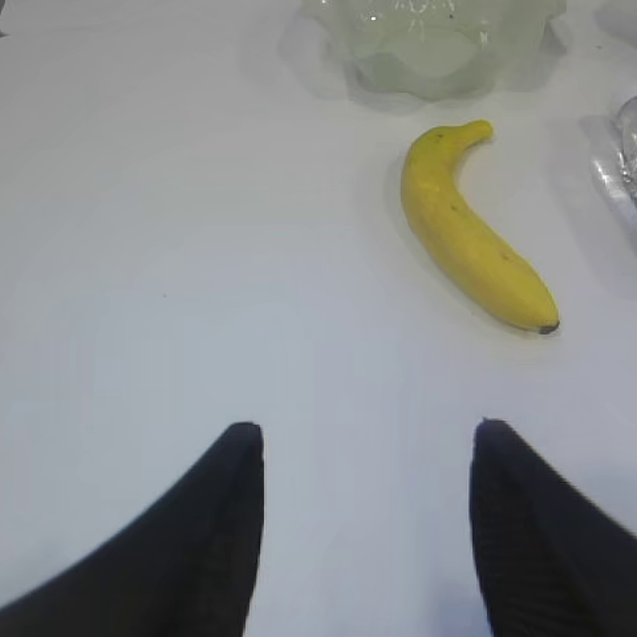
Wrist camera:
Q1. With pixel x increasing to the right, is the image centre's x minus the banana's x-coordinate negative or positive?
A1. Negative

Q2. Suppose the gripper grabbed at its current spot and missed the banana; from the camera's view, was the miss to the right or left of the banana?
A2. Left

